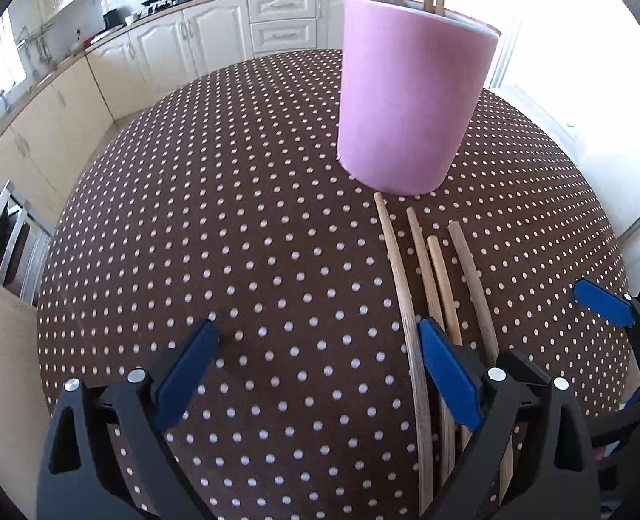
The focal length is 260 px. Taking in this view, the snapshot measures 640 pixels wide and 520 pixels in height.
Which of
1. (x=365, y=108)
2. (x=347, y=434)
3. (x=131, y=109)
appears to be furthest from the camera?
(x=131, y=109)

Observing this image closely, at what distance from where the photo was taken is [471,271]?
120mm

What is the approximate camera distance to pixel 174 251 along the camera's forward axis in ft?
0.416

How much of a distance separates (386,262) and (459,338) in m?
0.052

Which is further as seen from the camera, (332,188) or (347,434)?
(332,188)

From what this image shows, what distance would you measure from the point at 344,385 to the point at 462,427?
6.0cm

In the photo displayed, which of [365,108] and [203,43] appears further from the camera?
[203,43]

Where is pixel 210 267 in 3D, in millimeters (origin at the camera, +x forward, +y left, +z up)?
(123, 55, -4)

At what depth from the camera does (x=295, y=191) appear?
146 millimetres

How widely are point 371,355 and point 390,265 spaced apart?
0.146ft

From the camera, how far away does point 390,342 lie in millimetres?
108

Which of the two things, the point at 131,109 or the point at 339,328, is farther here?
the point at 131,109

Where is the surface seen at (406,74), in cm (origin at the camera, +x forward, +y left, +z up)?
(8.6, -3.7, 7.7)

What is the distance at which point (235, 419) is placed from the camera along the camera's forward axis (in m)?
0.091

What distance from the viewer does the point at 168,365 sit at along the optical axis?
0.072m

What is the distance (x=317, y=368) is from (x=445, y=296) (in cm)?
6.8

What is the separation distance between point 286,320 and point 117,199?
153 millimetres

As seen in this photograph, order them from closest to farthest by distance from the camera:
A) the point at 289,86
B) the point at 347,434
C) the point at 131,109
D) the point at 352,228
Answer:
1. the point at 347,434
2. the point at 352,228
3. the point at 289,86
4. the point at 131,109

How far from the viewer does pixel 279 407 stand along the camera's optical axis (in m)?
0.095

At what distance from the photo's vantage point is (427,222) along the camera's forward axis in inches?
5.42

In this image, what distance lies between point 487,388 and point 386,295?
0.064 m

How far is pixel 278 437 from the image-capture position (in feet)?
0.291

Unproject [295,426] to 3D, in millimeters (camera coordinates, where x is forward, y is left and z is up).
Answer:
(91, 10, -68)
